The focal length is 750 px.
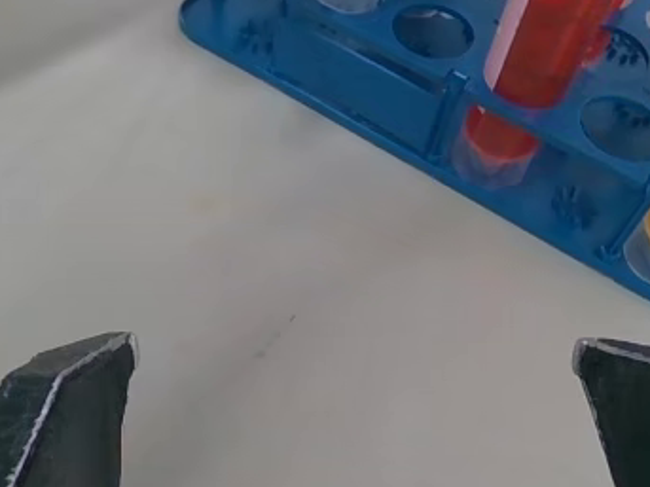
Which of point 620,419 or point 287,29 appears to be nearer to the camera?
point 620,419

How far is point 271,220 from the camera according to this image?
26.4cm

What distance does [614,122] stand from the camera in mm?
258

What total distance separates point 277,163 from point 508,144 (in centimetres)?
8.3

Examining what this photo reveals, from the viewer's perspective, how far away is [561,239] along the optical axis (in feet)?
0.90

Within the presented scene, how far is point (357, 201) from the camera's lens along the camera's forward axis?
0.908ft

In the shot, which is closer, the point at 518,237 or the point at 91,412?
the point at 91,412

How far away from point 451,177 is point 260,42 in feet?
0.31

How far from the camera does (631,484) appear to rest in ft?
0.29

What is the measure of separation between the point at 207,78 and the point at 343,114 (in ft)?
0.19

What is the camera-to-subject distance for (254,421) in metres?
0.22

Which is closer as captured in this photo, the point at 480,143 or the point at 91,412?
the point at 91,412

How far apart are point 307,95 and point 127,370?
21.5 cm

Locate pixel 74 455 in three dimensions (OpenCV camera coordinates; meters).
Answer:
(-0.025, 0.022, 0.074)

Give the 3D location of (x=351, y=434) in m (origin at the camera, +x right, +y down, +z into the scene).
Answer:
(0.008, 0.057, 0.220)

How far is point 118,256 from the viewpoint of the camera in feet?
0.80

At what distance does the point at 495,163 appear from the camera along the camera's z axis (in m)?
0.27

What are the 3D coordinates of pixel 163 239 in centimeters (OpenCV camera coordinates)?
(-5.4, -0.1, 25.0)

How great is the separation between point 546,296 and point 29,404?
22.3 centimetres

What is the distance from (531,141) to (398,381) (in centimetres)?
9.7

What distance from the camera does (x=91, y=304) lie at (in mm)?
230
